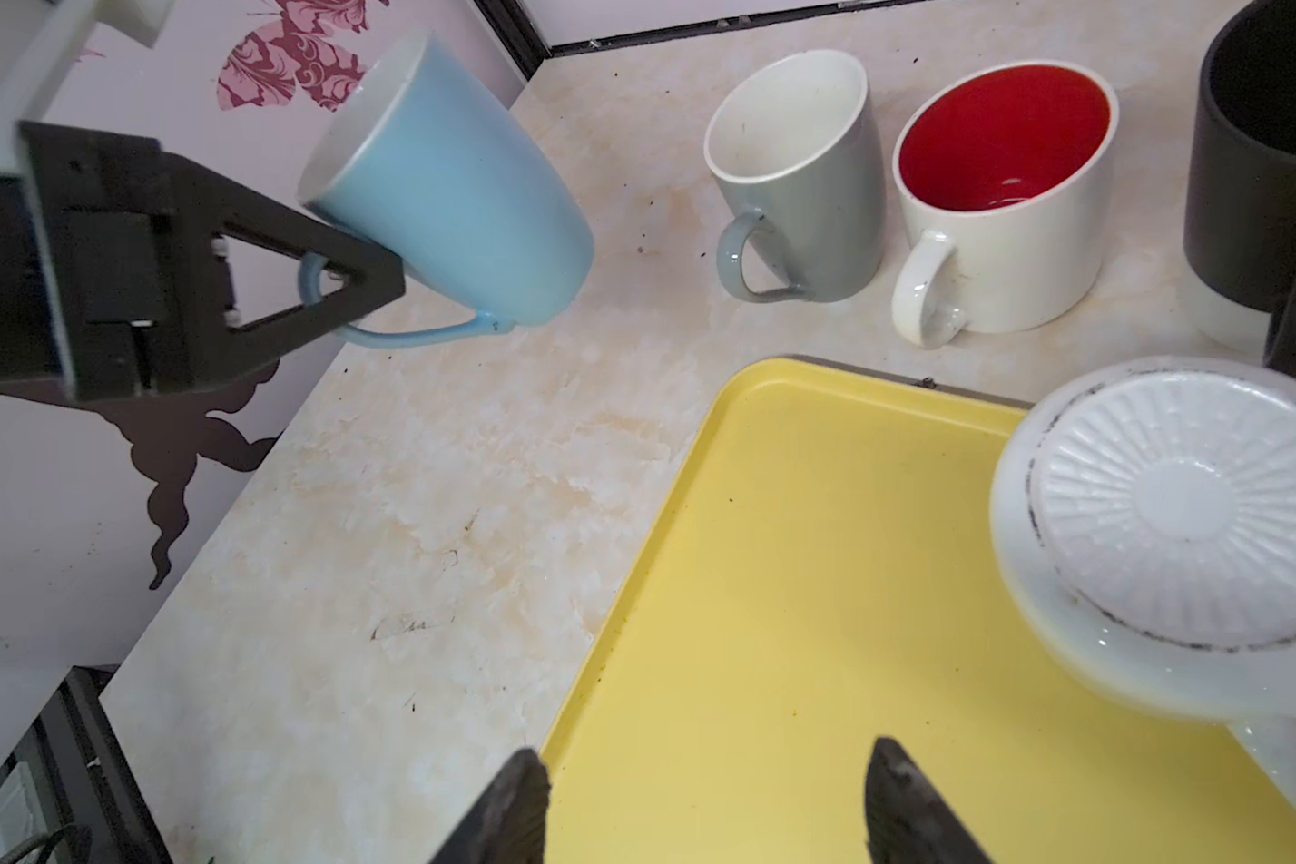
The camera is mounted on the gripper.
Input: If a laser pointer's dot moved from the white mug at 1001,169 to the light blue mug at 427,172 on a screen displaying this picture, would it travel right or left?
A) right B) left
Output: B)
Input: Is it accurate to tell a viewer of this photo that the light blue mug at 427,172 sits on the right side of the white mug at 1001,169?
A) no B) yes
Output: A)
